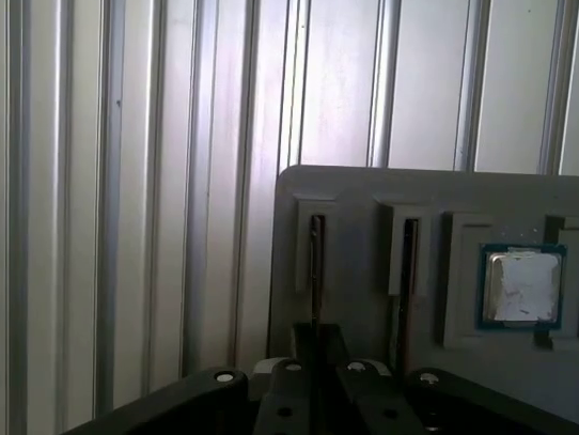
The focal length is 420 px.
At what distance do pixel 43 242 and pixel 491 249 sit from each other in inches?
7.63

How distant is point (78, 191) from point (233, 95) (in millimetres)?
81

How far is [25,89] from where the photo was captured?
0.181 metres

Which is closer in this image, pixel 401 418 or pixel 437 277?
pixel 401 418

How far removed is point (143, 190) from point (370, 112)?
0.346ft

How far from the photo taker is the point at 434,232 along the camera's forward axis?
0.178 metres

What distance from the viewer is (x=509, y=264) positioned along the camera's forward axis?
172mm

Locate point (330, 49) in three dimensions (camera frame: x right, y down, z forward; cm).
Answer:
(1.8, -7.2, 18.3)

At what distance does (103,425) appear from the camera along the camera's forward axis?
0.085 m

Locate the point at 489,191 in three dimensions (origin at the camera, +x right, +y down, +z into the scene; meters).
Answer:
(0.085, -0.011, 0.180)

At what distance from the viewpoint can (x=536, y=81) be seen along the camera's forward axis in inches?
7.35

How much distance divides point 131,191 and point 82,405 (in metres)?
0.103

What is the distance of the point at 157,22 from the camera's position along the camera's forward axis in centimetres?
18.0

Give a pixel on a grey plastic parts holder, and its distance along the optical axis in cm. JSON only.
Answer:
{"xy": [358, 190], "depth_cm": 17.8}

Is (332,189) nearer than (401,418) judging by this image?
No

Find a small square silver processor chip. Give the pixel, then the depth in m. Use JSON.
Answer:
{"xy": [523, 286], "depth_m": 0.173}

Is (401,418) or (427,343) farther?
(427,343)

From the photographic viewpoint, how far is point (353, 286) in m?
0.181

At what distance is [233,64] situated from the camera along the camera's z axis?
7.18 inches
